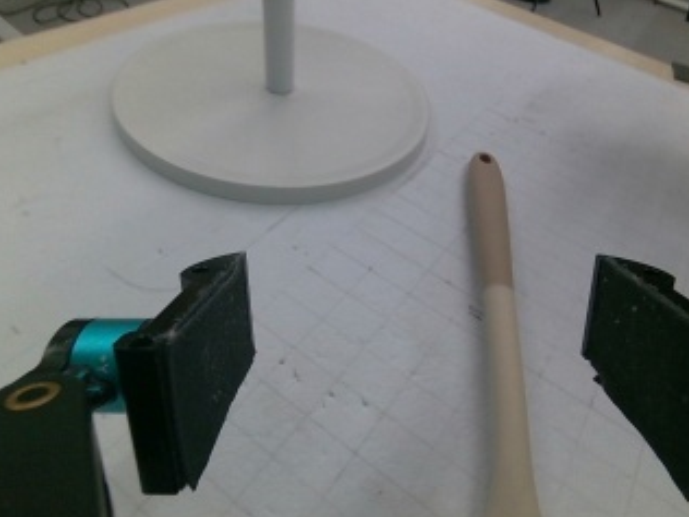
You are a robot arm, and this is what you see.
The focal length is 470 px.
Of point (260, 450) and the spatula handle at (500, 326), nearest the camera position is point (260, 450).
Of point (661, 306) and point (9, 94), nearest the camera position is point (661, 306).
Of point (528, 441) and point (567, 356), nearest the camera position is point (528, 441).
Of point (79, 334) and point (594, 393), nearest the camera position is point (79, 334).
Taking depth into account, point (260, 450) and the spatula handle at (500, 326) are 0.117 meters apart.
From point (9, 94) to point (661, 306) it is 0.371 meters.
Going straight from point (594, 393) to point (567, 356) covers 0.020 meters.
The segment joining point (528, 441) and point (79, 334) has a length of 0.168 meters.
